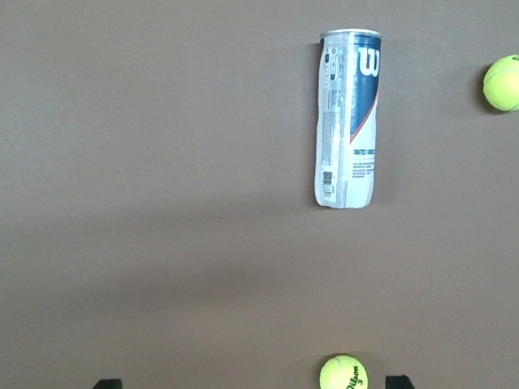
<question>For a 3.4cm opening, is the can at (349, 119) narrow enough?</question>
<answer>No.</answer>
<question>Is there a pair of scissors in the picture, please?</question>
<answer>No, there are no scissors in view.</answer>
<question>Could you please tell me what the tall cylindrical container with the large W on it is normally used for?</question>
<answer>It is normally used for storing and carrying tennis balls.</answer>
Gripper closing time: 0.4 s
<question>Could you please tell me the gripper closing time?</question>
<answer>0.4 s</answer>
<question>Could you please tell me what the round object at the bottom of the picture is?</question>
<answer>A tennis ball</answer>
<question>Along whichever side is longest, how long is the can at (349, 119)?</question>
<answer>Around 20.8cm.</answer>
